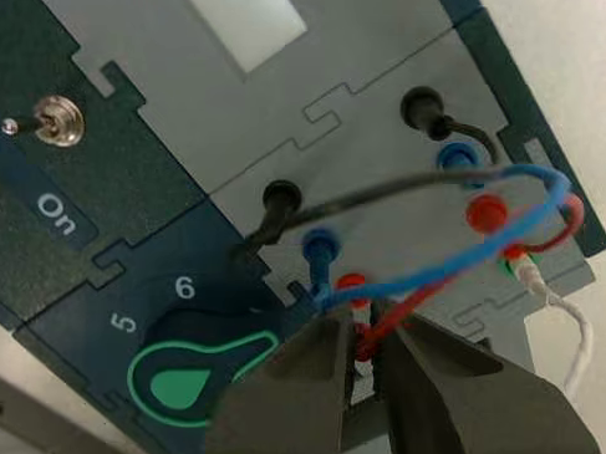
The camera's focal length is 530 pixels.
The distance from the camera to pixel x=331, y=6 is 15.9 centimeters.
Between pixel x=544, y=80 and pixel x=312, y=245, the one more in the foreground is pixel x=312, y=245.
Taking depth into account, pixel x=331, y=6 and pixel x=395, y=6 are 1.9 centimeters apart.
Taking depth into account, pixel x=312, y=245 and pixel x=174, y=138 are 6.0 centimeters apart.
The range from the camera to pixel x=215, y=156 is 18.2 centimeters.
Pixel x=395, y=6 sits 15.7 centimeters from the camera.
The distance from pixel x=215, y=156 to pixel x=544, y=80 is 16.3 centimeters.
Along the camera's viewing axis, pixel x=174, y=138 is 18.0 centimeters out.
